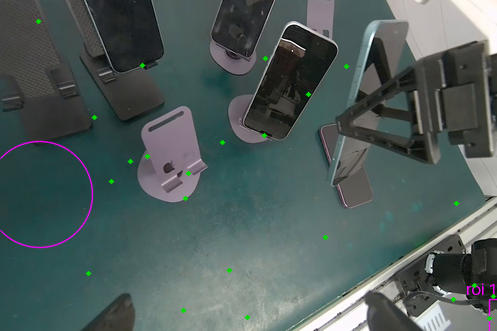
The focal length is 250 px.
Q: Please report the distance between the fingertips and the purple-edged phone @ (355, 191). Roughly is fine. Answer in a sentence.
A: I'd put it at 41 cm.
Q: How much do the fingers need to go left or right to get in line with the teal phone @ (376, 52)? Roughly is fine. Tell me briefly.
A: 11 cm to the right or so.
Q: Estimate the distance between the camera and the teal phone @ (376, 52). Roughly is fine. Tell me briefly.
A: Roughly 21 cm.
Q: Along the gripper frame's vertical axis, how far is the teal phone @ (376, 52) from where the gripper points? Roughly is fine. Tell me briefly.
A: 7 cm up in the tool frame.
